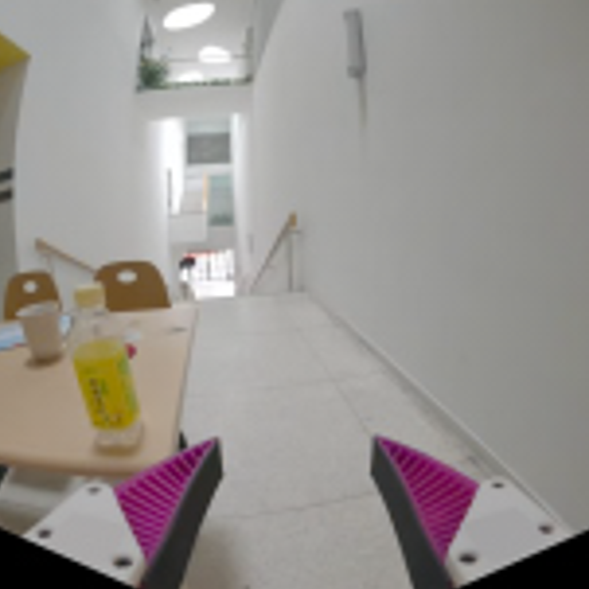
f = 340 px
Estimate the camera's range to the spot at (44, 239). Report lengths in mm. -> 3532 millimeters
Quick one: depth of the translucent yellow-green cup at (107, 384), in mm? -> 293 millimeters
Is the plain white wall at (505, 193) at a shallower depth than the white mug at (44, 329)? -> nope
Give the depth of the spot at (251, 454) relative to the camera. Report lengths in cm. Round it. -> 142 centimeters
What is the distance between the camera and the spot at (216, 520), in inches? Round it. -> 40 inches
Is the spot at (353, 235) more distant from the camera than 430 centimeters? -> nope
